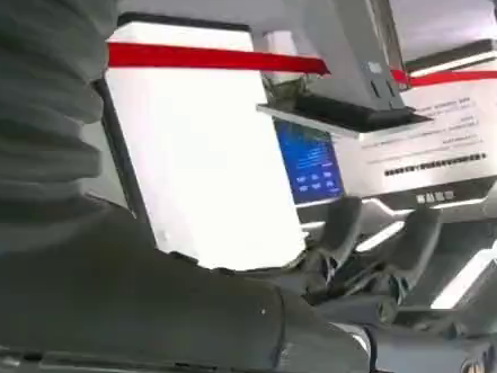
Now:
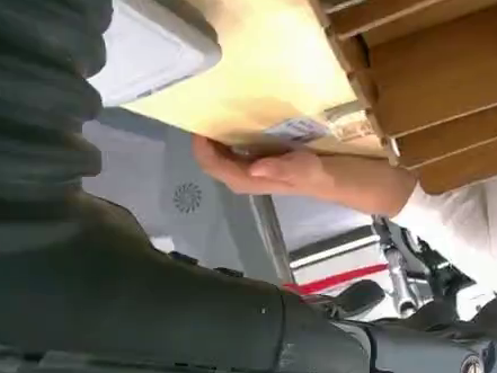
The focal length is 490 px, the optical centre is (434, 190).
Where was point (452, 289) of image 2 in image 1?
out of view
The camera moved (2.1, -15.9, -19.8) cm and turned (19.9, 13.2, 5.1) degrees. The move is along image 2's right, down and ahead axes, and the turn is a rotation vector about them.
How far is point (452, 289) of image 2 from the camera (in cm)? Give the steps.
Same point in image 1: out of view, so can't triangulate
Estimated depth ≈ 228.0 cm
